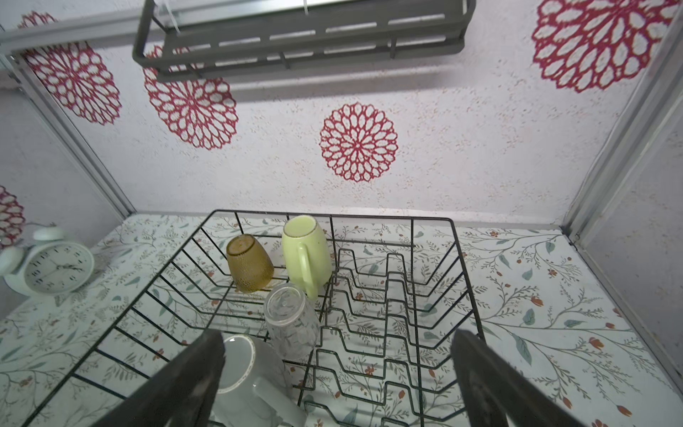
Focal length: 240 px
From the camera's view, compared with the amber tumbler, is the white twin-bell alarm clock right or left?
left
With the white twin-bell alarm clock as the destination, does the grey mug at pixel 252,402 travel closer to the camera or farther from the camera?
farther
To bring the rack at pixel 375,375 to the amber tumbler, is the motion to the right or to the left in the image?
left
Look at the rack at pixel 375,375. Is the white twin-bell alarm clock farther from the camera than that, or closer?
farther
Look at the white twin-bell alarm clock: is the grey mug at pixel 252,402 to its left or its right in the photo?
right
